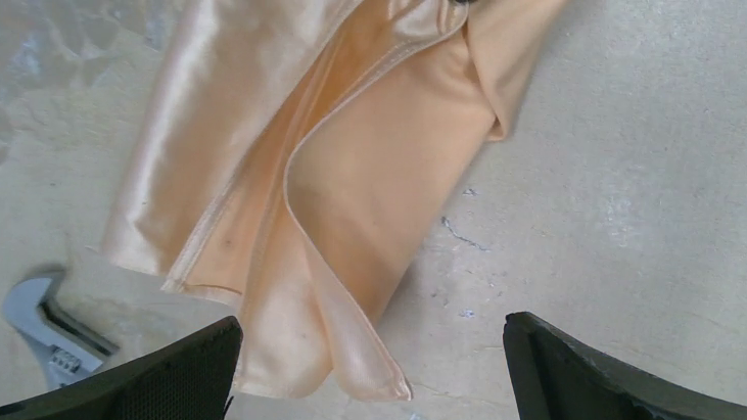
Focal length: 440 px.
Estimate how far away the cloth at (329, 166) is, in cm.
22.5
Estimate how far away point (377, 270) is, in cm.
23.3
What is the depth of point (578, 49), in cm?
19.4
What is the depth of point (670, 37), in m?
0.189
